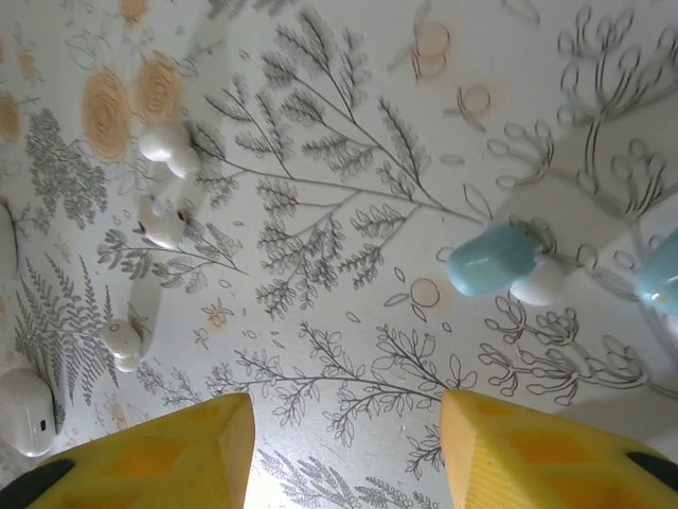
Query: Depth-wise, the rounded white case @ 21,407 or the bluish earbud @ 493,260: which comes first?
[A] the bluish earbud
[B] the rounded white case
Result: A
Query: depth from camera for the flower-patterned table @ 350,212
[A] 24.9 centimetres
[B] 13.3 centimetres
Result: B
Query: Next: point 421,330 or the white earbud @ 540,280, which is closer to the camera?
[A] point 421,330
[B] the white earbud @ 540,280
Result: B
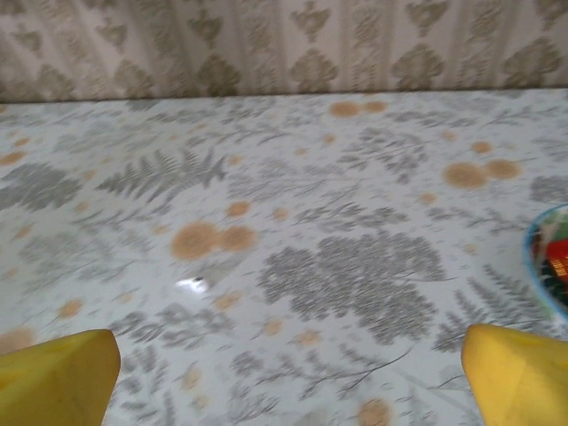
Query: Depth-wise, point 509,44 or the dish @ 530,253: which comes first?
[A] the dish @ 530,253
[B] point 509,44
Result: A
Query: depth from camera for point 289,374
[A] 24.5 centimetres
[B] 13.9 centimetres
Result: A
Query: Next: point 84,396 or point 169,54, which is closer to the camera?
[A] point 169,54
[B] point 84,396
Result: B
